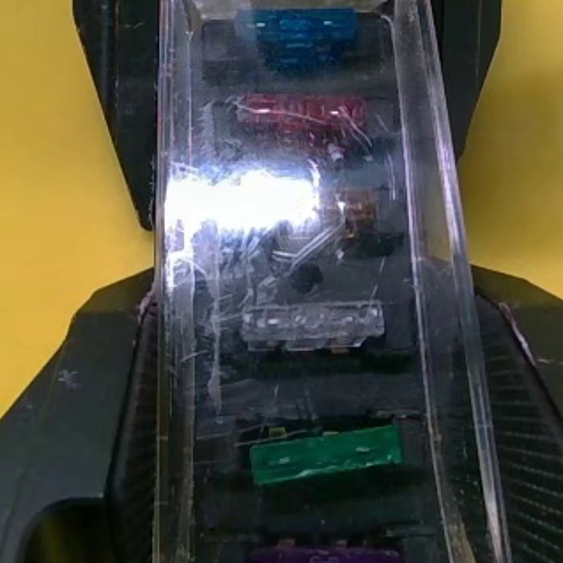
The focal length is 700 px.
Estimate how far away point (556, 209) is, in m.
0.12
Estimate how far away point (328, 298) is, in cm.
9.0
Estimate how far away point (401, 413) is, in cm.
8.6
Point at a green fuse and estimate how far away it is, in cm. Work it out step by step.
Location: (367, 448)
Endpoints: (251, 466), (398, 441)
Size in pixels = sqrt((398 - 251)^2 + (466 - 441)^2) = 149 px
Physical size: about 1.8 cm
Depth = focal length * physical size / size in pixels = 700 * 1.8 / 149 = 8.5 cm
